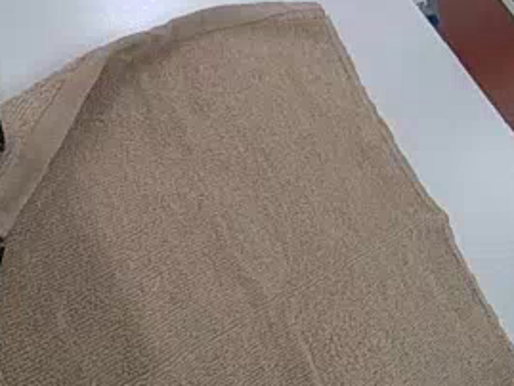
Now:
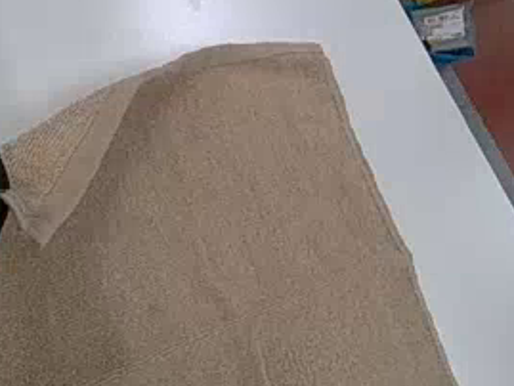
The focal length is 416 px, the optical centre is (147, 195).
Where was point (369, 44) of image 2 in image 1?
[366, 1]
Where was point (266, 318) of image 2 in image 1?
[302, 297]
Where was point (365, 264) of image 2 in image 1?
[399, 229]
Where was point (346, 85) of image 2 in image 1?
[349, 43]
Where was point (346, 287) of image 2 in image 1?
[383, 255]
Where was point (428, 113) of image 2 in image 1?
[436, 67]
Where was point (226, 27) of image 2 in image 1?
out of view
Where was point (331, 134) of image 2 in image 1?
[341, 94]
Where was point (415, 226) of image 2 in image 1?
[443, 184]
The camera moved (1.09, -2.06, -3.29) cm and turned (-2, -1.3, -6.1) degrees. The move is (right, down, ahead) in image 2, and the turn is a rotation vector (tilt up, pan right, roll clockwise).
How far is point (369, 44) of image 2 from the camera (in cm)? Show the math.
Same point in image 1: (366, 1)
Lens distortion: small
With the camera's turn undone = (366, 1) rotated by (2, 1.3, 6.1) degrees = (403, 6)
Parallax in y = 6 - 44 = -38 px
Pixels from centre = 6 - 195 = -189 px
Depth = (focal length * move down - pixels from centre * move ahead) / parallax = (416 * (-2.06) - (-189) * (-3.29)) / (-38) = (-856.96 - 621.81) / (-38) = -1478.77 / (-38) = 38.9 cm
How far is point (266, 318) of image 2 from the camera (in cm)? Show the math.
Same point in image 1: (302, 297)
Lens distortion: small
With the camera's turn undone = (302, 297) rotated by (2, 1.3, 6.1) degrees = (300, 299)
Parallax in x = 300 - 266 = 34 px
Pixels from centre = 300 - 147 = 153 px
Depth = (focal length * move right - pixels from centre * move ahead) / parallax = (416 * 1.09 - 153 * (-3.29)) / 34 = (453.44 - (-503.37)) / 34 = 956.81 / 34 = 28.1 cm
